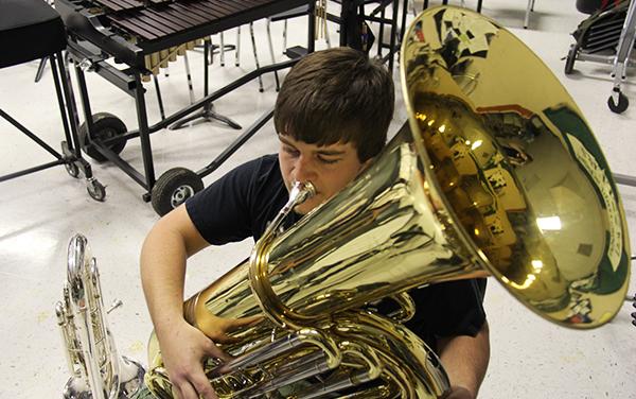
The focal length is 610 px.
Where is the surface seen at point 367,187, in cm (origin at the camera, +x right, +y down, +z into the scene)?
(6, -2, 76)

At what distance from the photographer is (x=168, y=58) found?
8.37ft

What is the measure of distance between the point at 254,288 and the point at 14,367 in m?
1.32

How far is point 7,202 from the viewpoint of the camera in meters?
2.46

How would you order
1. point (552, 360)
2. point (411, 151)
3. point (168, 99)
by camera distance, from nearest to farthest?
1. point (411, 151)
2. point (552, 360)
3. point (168, 99)

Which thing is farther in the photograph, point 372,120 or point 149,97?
point 149,97

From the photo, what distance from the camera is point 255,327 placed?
929 millimetres

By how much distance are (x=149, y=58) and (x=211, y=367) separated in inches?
68.2

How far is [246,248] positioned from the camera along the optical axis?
2301mm

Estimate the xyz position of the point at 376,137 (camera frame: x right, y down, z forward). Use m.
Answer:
(0.09, -0.10, 0.98)

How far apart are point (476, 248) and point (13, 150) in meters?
2.67

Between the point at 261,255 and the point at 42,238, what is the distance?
1737 millimetres

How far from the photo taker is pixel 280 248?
0.83m

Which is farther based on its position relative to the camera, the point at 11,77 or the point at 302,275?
the point at 11,77

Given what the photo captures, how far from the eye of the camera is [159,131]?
300 centimetres

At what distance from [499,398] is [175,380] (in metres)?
1.10

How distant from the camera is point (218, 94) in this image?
281 cm

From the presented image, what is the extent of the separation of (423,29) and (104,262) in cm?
176

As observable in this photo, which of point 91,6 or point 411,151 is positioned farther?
point 91,6

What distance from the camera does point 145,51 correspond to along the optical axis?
6.64 ft

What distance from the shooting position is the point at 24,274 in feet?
6.98

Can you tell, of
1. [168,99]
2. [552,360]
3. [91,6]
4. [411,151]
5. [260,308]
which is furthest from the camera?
[168,99]

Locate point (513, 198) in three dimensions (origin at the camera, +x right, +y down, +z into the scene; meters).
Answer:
(0.27, 0.00, 0.85)
